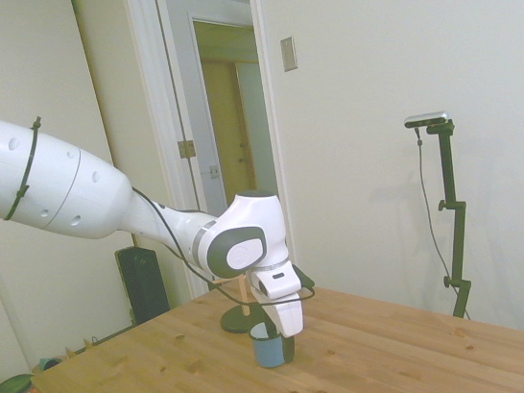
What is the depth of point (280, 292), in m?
0.654
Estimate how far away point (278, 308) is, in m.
0.656
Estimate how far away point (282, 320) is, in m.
0.660
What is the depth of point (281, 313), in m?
0.657
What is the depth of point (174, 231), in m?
0.661
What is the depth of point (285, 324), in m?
0.663
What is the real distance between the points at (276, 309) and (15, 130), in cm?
43.7
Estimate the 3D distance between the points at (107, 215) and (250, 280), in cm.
30.0
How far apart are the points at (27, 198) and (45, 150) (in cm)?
5.6
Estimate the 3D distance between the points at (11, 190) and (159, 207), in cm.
24.7
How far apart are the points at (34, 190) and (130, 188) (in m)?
0.117
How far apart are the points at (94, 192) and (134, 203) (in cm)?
13.8
